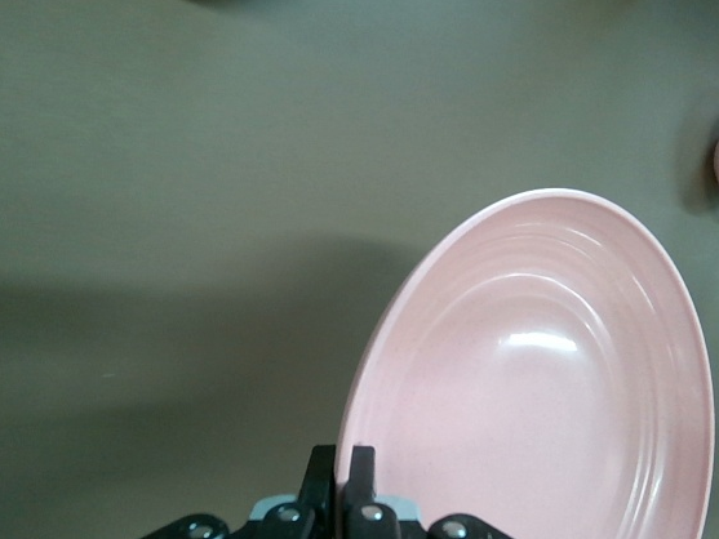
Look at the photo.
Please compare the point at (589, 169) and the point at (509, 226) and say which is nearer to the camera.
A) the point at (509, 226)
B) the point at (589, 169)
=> A
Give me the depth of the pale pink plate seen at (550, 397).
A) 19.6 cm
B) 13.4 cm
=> A
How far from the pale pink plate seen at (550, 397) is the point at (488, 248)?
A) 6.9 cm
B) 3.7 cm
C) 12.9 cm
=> A
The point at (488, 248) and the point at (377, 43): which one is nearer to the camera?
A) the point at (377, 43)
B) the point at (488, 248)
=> B
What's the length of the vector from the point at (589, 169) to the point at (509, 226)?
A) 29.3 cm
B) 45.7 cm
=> A
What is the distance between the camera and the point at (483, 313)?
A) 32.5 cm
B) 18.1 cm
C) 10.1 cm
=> B
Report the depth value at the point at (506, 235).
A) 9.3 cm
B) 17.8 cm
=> B
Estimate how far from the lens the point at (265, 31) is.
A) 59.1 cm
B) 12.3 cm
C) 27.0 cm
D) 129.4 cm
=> C
